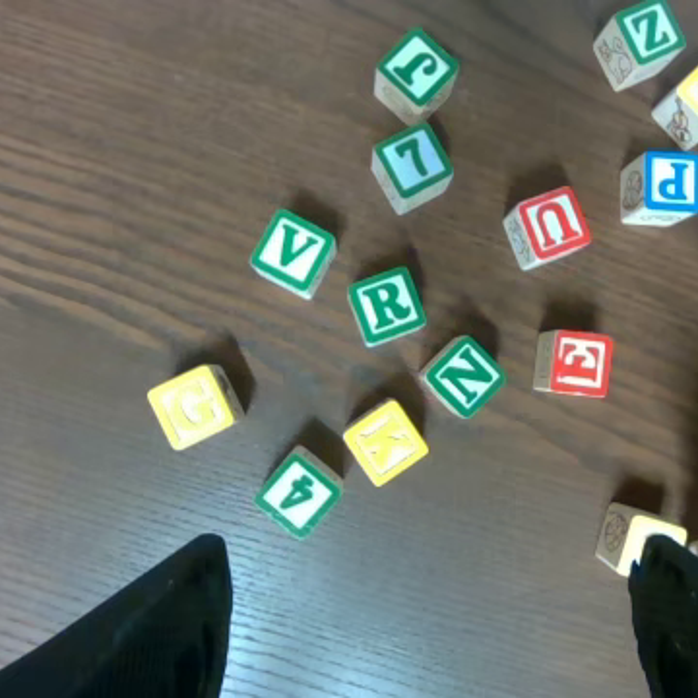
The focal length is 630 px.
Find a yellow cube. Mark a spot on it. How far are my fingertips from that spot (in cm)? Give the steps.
Where the fingertips would meet: at (421, 572), depth ≈ 9.5 cm
Yellow cube: at (386, 443), depth ≈ 29.4 cm
Forward = object depth - fingertip depth = 29.4 - 9.5 = 19.9 cm
Right of the fingertips ≈ -1.8 cm
Down from the fingertips ≈ 1.0 cm
Distance = sqrt(forward^2 + right^2 + down^2) = sqrt(19.9^2 + (-1.8)^2 + 1.0^2) = 20.0 cm
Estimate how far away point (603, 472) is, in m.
0.336
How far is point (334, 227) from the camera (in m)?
0.325
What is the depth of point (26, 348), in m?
0.306
